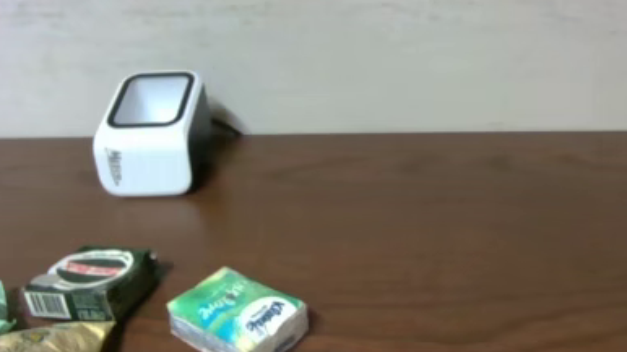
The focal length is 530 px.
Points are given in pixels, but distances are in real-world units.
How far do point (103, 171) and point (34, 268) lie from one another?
0.366ft

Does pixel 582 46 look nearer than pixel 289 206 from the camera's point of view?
No

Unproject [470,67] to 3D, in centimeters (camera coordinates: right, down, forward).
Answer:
(17.2, -11.8, 56.7)

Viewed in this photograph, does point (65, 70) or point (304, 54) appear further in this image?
point (65, 70)

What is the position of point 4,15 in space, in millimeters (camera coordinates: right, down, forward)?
(-333, -173, 630)

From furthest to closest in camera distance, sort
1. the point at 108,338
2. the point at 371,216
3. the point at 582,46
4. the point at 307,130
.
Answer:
the point at 307,130, the point at 582,46, the point at 371,216, the point at 108,338

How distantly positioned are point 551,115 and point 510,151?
82 millimetres

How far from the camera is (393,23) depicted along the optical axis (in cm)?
56.1

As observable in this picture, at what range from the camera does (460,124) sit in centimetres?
59.7

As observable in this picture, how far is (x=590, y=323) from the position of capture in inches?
12.31

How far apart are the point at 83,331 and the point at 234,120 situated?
34.9 cm

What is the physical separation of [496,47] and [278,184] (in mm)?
272

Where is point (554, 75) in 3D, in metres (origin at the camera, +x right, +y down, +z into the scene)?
(0.263, -0.110, 0.555)

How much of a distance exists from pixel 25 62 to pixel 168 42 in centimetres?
17.4

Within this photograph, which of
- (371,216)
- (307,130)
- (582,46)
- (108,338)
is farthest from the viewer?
(307,130)

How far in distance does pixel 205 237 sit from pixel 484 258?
0.230 meters

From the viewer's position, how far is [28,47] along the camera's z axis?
64.3 centimetres

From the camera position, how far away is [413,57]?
1.881 feet

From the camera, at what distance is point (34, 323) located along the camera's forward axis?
15.00 inches

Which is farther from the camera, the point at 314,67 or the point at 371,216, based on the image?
the point at 314,67

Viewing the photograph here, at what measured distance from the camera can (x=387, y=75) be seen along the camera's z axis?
0.587m

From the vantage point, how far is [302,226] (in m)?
0.453

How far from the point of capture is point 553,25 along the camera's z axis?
1.747ft
